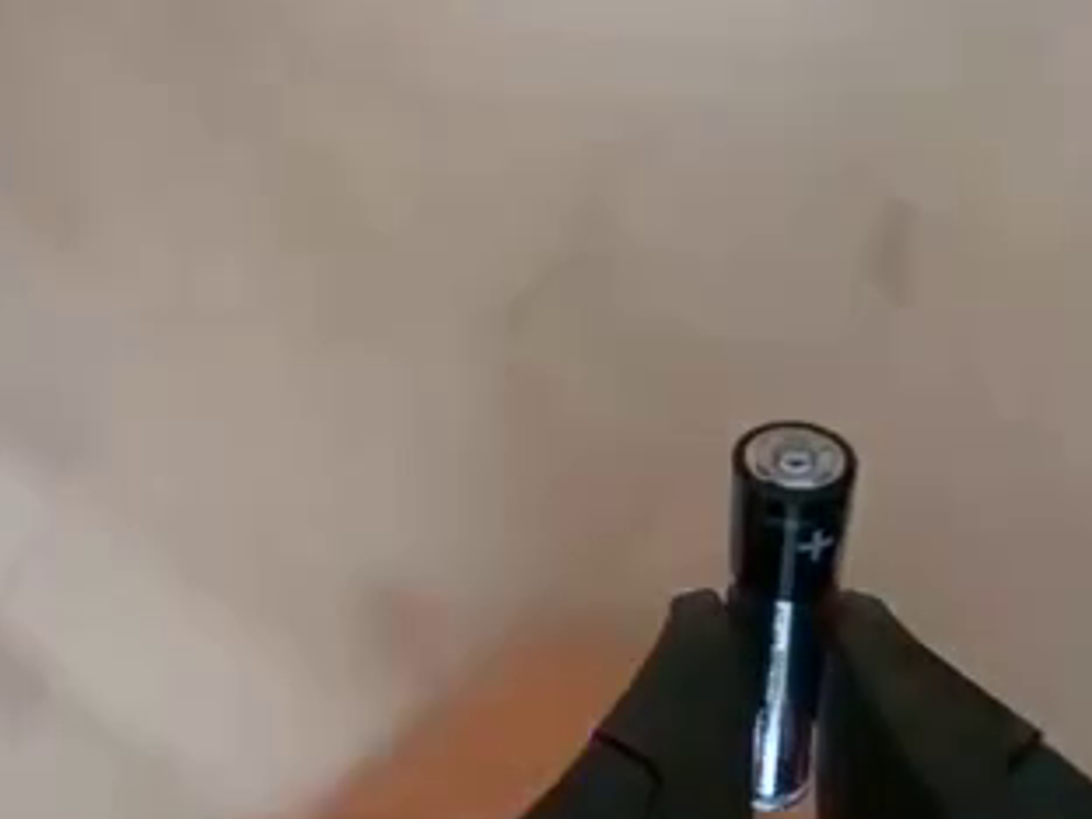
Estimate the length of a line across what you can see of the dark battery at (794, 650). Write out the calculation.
True size ≈ 3.3 cm
Endpoints: (794, 421), (794, 803)
Size in the image = 803 - 421 = 382 px
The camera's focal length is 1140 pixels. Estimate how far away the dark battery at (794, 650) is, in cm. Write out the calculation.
Depth = focal length * true size / size in the image = 1140 * 3.3 / 382 = 9.8 cm
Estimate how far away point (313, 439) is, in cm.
23.3
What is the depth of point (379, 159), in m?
0.212
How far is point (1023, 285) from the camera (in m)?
0.197
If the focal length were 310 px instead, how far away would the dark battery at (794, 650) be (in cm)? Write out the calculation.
Depth = focal length * true size / size in the image = 310 * 3.3 / 382 = 2.7 cm
